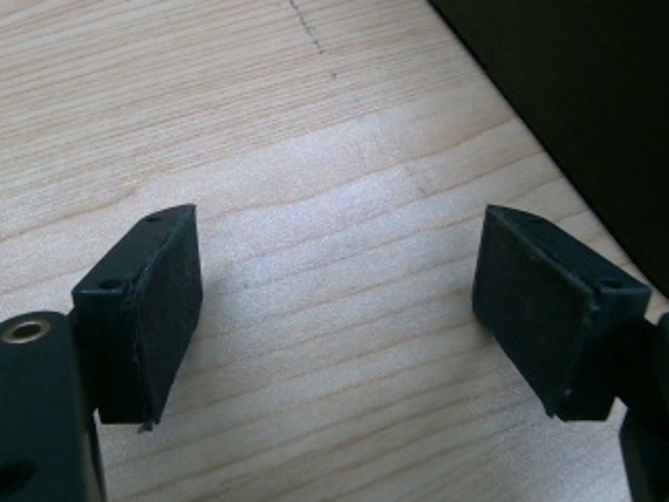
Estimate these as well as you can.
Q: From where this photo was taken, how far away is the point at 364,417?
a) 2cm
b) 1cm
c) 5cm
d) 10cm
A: d
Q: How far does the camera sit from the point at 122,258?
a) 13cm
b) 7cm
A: b
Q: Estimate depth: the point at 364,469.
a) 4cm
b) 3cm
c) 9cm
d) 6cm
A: c
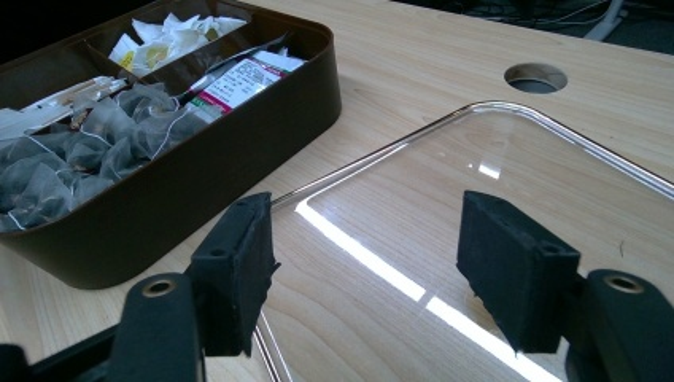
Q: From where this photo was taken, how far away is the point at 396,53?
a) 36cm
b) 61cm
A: a
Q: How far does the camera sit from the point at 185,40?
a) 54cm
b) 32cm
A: b
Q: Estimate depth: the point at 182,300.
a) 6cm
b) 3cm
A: a
